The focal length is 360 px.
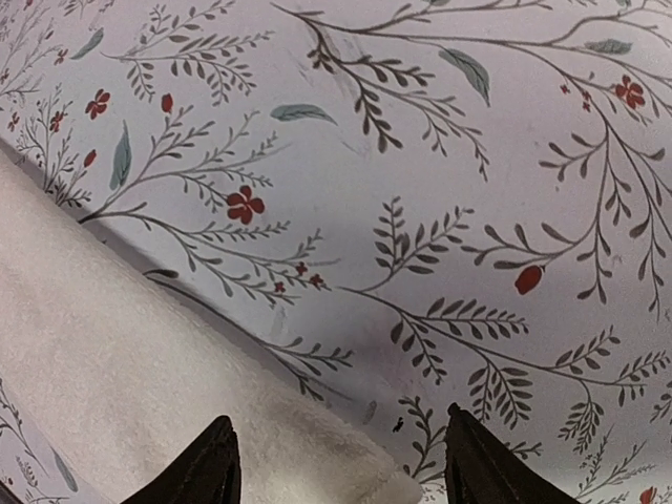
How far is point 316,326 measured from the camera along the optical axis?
118 millimetres

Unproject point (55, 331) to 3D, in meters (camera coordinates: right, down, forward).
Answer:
(-0.142, 0.041, 0.138)

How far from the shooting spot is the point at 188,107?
13.1 centimetres

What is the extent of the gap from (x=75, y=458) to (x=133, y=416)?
0.216ft

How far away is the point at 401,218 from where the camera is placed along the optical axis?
0.380 ft

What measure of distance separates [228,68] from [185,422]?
0.144 metres

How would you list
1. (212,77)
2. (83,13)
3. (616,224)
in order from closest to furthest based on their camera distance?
(616,224) < (212,77) < (83,13)

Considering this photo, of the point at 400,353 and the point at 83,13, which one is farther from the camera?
the point at 83,13

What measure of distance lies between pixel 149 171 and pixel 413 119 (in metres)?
0.106

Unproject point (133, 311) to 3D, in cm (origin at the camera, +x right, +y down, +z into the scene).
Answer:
(-8.3, 2.5, 12.8)

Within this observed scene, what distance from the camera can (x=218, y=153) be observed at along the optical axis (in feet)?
0.418

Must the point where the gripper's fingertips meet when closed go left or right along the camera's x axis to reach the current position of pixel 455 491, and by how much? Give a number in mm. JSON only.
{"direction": "right", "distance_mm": 32}

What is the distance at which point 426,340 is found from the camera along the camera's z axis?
4.42 inches

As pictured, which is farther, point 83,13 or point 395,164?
point 83,13

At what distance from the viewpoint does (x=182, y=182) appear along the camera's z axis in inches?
5.08

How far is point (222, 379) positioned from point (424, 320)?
7.3 cm

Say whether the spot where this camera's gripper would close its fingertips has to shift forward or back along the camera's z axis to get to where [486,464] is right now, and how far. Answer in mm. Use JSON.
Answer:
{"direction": "back", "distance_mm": 29}

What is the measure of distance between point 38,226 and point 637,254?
273mm

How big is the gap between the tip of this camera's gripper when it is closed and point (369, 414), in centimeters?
2.3

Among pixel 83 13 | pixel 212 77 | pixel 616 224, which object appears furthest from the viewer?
pixel 83 13

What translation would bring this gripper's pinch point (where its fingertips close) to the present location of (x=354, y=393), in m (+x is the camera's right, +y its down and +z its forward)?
(0.004, -0.004, 0.021)

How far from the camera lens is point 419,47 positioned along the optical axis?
118 millimetres

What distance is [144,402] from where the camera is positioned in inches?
4.98

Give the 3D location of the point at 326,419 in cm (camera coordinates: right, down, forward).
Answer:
(-0.4, 5.6, 11.0)

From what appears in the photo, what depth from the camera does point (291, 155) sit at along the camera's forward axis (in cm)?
12.3

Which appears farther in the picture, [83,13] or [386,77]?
[83,13]

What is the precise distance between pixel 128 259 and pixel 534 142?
0.540 feet
